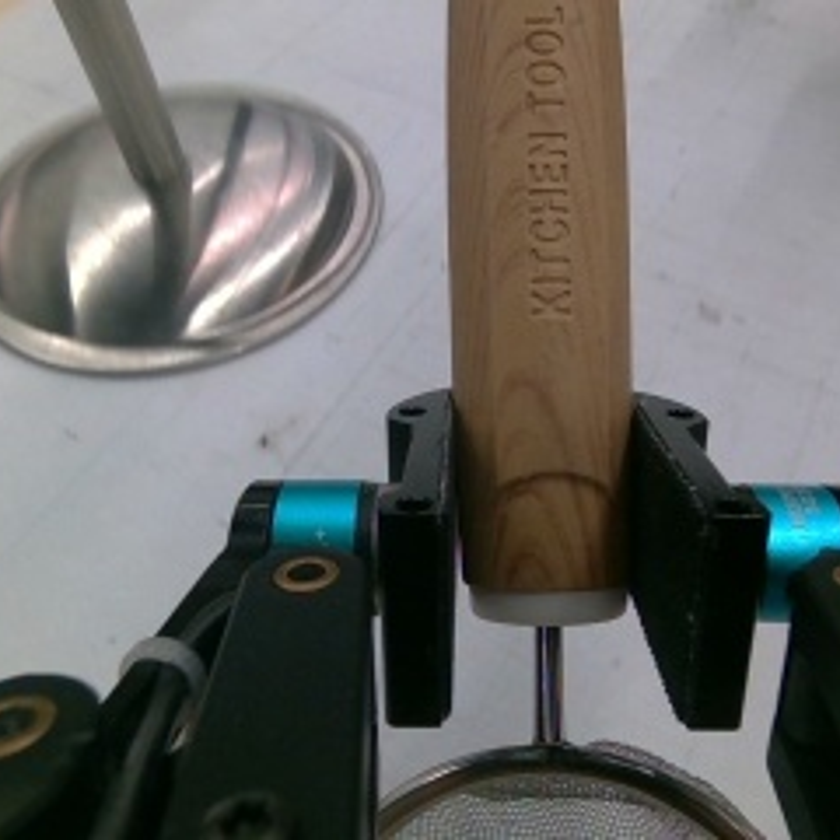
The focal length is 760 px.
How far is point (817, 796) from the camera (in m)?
0.063
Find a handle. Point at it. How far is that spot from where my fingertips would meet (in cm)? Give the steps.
Where the fingertips would meet: at (535, 463), depth ~ 11.2 cm
Handle: at (540, 218), depth ~ 8.4 cm
Ahead = object depth - fingertip depth = 8.4 - 11.2 = -2.8 cm
Right of the fingertips ~ -0.2 cm
Down from the fingertips ~ -2.9 cm
Distance = sqrt(ahead**2 + right**2 + down**2) = sqrt((-2.8)**2 + (-0.2)**2 + (-2.9)**2) = 4.0 cm
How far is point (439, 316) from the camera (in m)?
0.246
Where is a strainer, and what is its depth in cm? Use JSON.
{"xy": [551, 789], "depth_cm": 8.7}
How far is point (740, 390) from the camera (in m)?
0.233
